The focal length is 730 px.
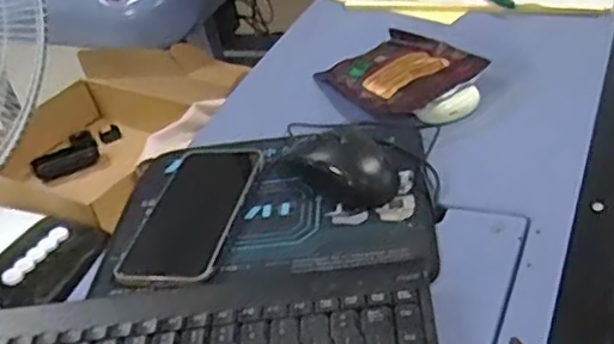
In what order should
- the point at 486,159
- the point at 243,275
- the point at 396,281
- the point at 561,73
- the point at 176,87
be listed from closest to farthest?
the point at 396,281 < the point at 243,275 < the point at 486,159 < the point at 561,73 < the point at 176,87

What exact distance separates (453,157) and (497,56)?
20.1 cm

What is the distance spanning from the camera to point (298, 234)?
560 mm

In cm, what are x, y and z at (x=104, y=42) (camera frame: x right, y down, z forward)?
(-43.0, -27.7, 157.7)

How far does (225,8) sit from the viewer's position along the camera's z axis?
2.637 m

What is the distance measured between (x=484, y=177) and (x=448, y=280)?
12.1 centimetres

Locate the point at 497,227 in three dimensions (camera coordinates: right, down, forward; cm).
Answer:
(14.0, 4.1, 52.8)

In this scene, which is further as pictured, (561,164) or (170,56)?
(170,56)

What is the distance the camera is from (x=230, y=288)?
508 millimetres

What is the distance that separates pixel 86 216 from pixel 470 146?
0.584 metres

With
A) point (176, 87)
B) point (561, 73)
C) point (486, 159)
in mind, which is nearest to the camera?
point (486, 159)

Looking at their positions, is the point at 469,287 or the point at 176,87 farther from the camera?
the point at 176,87

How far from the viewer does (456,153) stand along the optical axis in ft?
2.004

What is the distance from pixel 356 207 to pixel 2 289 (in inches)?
21.31

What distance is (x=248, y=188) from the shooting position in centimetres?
60.9

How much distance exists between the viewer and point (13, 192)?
3.397 feet

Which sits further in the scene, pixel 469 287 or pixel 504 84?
pixel 504 84

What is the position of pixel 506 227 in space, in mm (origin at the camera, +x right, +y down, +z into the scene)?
(146, 41, 526)

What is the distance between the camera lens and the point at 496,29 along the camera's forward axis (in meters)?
0.783

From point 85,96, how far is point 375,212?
2.892ft

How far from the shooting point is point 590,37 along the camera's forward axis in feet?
2.409

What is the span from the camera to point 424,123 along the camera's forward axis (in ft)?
2.262

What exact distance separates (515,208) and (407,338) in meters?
0.162
